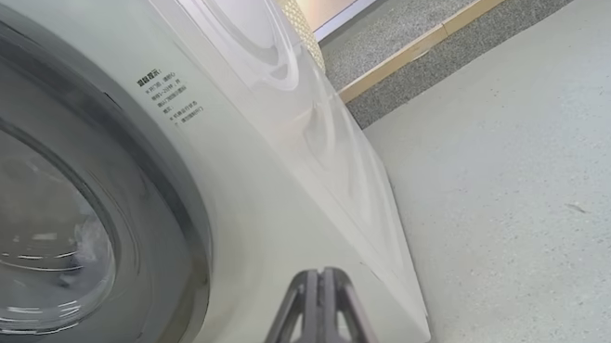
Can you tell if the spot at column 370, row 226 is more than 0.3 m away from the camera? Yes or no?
yes

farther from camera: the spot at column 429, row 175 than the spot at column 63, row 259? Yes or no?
yes

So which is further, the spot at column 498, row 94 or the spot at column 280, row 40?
the spot at column 498, row 94

